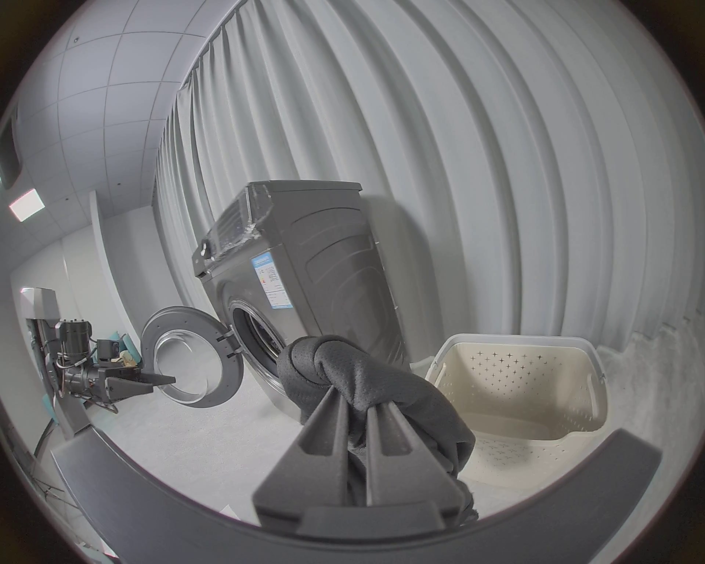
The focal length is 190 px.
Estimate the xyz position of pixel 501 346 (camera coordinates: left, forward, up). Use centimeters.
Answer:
(-39.1, 41.0, -17.0)

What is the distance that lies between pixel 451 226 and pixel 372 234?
285 millimetres

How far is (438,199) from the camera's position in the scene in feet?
1.928

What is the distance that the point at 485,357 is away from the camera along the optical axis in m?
0.446

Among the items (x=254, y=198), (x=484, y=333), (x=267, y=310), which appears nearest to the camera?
(x=254, y=198)

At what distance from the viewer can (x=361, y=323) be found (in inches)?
20.11

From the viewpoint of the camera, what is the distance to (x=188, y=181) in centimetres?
124.8

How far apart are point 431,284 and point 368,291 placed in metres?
0.277

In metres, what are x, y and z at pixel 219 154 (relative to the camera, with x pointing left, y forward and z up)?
(0.964, 1.041, 0.916)

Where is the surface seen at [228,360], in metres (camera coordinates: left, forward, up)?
(0.488, 0.640, -0.313)

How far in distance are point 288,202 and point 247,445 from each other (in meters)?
1.028

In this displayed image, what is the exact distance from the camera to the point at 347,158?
0.646 metres

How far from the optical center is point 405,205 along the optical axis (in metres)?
0.644

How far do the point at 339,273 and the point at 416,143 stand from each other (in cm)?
50.9

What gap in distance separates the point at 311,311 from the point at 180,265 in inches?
104.28

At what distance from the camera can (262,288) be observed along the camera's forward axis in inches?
14.90

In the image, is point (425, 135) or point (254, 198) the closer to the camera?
point (254, 198)

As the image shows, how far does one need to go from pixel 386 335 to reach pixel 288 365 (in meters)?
0.571

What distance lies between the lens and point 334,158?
0.715 meters

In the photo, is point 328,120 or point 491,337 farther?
point 328,120

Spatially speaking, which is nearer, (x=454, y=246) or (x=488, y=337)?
(x=488, y=337)

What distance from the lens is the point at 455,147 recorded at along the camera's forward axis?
48.6 centimetres

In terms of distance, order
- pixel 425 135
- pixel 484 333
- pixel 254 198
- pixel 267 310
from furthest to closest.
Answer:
pixel 484 333
pixel 425 135
pixel 267 310
pixel 254 198
